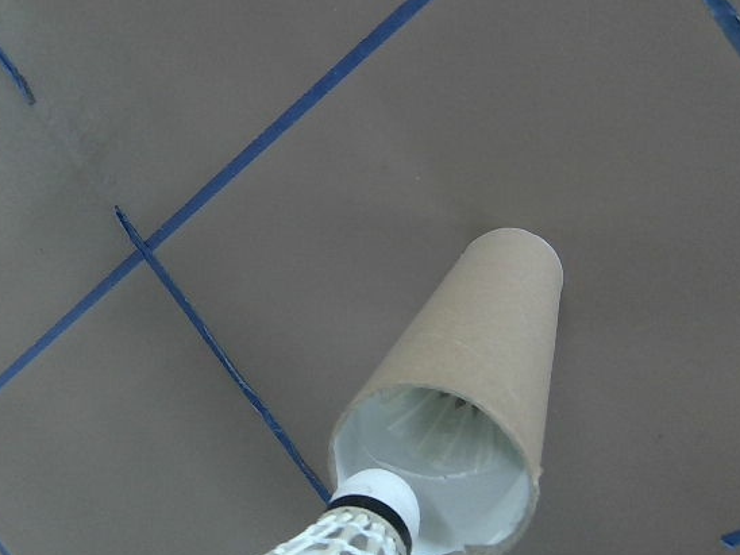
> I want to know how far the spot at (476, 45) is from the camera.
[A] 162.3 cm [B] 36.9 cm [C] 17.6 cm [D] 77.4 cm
[B]
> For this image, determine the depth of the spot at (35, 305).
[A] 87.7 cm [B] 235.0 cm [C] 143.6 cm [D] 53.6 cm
[D]
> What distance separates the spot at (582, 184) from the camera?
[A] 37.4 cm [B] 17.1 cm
[A]
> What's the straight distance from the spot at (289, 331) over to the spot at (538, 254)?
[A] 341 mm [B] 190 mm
[B]
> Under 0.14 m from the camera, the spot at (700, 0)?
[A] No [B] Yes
[A]
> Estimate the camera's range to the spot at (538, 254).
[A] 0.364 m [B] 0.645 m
[A]
